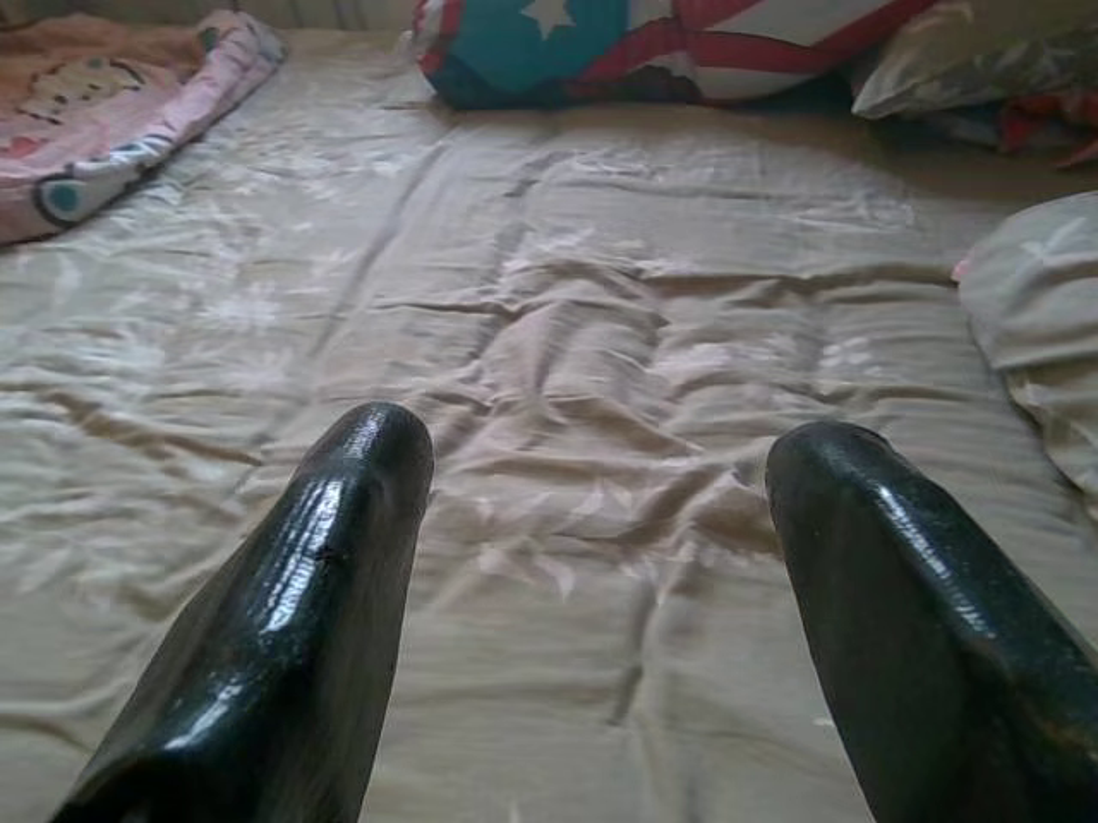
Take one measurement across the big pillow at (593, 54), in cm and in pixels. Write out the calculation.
Real size: about 53.8 cm
Opposite edges: (421, 54), (856, 54)
Size in pixels = 856 - 421 = 435 px
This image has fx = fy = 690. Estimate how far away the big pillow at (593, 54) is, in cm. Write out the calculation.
Depth = focal length * real size / size in pixels = 690 * 53.8 / 435 = 85.3 cm
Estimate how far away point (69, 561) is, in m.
0.389
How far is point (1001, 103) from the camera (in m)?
0.734
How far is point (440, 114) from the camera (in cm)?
91.2
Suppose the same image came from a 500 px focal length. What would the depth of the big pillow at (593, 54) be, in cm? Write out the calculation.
Depth = focal length * real size / size in pixels = 500 * 53.8 / 435 = 61.8 cm
